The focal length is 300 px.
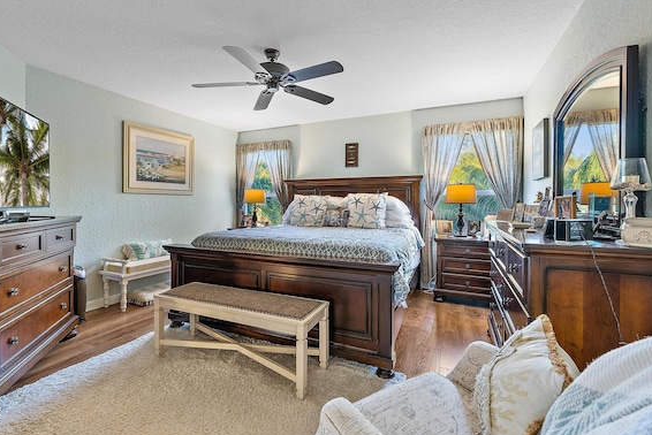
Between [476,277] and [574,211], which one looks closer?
[574,211]

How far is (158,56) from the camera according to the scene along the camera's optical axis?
266cm

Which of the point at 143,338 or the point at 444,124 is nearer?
the point at 143,338

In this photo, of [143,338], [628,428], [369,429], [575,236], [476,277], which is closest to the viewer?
[628,428]

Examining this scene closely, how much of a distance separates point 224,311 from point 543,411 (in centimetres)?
181

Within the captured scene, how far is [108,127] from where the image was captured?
353 centimetres

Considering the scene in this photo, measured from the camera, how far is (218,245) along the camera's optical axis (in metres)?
2.69

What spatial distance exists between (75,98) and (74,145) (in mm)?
511

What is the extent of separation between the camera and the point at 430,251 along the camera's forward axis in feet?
13.8

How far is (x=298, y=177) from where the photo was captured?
5119mm

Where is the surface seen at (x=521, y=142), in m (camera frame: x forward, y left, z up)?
(3.64, -2.39, 0.93)

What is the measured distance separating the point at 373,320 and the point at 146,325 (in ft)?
7.48

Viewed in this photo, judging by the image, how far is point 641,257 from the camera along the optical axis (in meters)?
1.26

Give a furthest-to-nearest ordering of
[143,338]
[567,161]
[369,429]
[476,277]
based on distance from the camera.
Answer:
[476,277], [143,338], [567,161], [369,429]

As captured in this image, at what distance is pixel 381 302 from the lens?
211 cm

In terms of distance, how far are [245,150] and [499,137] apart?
402 cm

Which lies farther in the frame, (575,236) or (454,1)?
(454,1)

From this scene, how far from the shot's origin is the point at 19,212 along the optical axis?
243 centimetres

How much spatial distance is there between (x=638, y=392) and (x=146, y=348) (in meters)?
2.90

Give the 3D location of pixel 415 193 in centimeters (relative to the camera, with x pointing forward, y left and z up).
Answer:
(416, -124, 34)

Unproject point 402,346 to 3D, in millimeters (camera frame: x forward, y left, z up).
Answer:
(2565, -647, -1090)

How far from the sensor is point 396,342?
2650 millimetres

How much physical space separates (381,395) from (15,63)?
395cm
